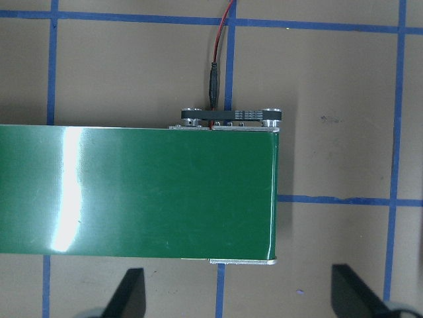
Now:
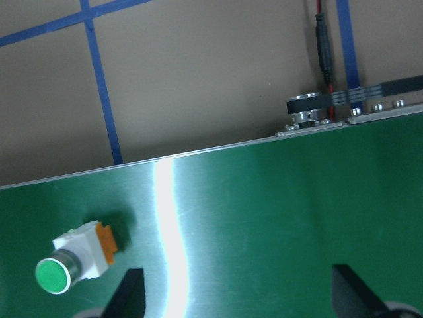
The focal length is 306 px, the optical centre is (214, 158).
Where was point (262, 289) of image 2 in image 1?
[138, 228]
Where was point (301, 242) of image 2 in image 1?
[170, 199]
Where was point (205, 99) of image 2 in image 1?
[130, 98]
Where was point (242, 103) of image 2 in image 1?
[155, 107]
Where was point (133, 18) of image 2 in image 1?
[89, 28]
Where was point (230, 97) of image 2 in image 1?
[148, 100]
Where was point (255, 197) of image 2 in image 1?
[146, 164]
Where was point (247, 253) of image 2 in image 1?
[133, 201]
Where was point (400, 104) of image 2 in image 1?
[242, 125]
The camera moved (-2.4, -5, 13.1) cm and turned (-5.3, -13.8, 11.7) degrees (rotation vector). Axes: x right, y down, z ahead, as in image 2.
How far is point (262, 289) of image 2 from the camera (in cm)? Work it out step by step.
Match in image 1: (138, 228)
Lens distortion: small
Corrected for the turn = (138, 228) rotated by (5.3, 13.8, -11.7) degrees = (226, 203)
Parallax in y = 203 − 289 = -86 px
Pixels from centre = 203 − 158 = 45 px
Depth = (focal length × move down − pixels from centre × move ahead) / parallax = (306 × (-5) − 45 × 13.1) / (-86) = (-1530 − 589.5) / (-86) = -2119.5 / (-86) = 24.6 cm
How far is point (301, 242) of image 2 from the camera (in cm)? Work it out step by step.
Match in image 1: (170, 199)
Lens distortion: small
Corrected for the turn = (170, 199) rotated by (5.3, 13.8, -11.7) degrees = (250, 171)
Parallax in y = 171 − 242 = -71 px
Pixels from centre = 171 − 158 = 13 px
Depth = (focal length × move down − pixels from centre × move ahead) / parallax = (306 × (-5) − 13 × 13.1) / (-71) = (-1530 − 170.3) / (-71) = -1700.3 / (-71) = 23.9 cm
